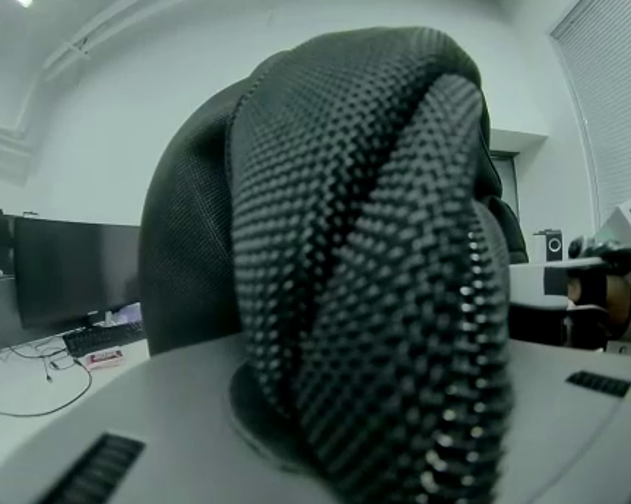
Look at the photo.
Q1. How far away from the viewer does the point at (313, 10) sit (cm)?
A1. 92.2 cm

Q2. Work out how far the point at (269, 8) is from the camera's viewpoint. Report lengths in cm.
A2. 97.9 cm

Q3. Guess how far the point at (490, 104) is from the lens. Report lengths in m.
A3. 0.768 m

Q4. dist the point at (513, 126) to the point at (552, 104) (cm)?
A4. 27.1 cm

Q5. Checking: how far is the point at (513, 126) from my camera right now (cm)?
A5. 75.0 cm

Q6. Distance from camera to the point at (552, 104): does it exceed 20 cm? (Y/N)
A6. Y

